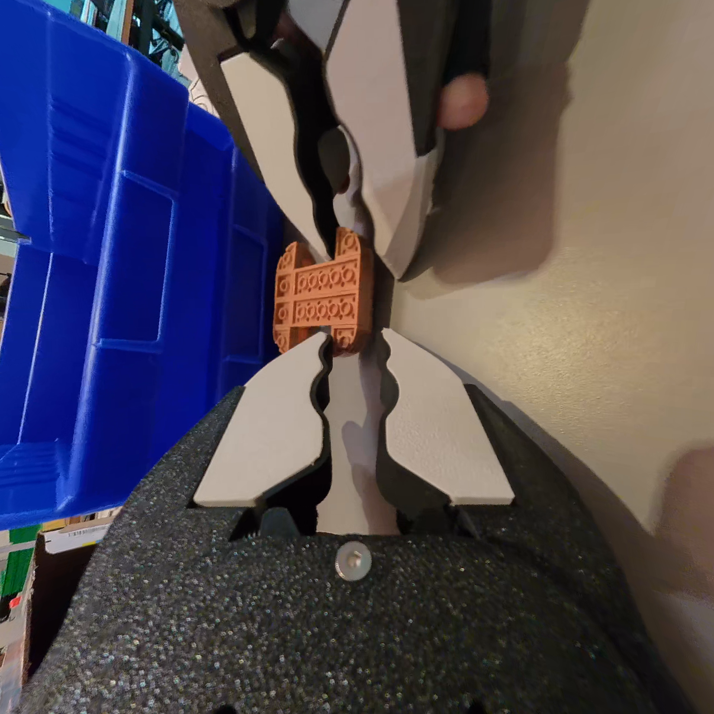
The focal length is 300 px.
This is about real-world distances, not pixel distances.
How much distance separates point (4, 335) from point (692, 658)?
1.608 feet

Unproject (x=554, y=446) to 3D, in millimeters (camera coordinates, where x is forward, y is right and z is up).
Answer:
(102, 67, -31)

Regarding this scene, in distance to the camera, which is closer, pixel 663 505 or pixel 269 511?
pixel 269 511

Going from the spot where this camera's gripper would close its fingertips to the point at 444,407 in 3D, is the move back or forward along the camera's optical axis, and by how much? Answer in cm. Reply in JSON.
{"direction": "back", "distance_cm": 5.8}

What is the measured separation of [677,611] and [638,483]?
0.104 ft

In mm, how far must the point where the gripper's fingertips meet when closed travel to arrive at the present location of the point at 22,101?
221

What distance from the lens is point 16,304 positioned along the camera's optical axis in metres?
0.300

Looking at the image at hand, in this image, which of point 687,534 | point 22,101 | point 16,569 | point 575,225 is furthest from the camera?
point 16,569

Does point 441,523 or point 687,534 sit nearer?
point 441,523

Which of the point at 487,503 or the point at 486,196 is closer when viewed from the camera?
the point at 487,503

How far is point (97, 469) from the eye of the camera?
115 millimetres

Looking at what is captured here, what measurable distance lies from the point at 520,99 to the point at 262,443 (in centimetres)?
16.5

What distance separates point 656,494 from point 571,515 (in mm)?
50

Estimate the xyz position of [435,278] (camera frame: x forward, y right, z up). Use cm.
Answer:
(13.9, 3.7, 3.7)

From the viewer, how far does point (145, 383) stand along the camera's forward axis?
0.129m

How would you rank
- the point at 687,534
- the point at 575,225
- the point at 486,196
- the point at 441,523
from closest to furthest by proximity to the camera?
the point at 441,523 → the point at 687,534 → the point at 575,225 → the point at 486,196

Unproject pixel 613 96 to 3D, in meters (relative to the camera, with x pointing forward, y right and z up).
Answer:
(0.103, 0.088, 0.090)

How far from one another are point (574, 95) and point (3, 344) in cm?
46.8

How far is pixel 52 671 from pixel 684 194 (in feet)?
0.571

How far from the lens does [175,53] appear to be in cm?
351.6

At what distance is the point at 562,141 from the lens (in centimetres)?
11.2

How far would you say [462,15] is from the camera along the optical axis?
8.5 centimetres

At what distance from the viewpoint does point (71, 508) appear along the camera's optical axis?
0.109 meters

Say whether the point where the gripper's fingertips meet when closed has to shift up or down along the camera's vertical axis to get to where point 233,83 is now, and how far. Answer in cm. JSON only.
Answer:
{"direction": "up", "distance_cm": 9.3}

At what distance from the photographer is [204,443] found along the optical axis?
0.248 feet

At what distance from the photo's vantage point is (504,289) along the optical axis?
0.391ft

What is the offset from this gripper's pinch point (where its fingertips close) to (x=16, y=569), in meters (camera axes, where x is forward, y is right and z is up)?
(1.178, -1.504, -0.946)
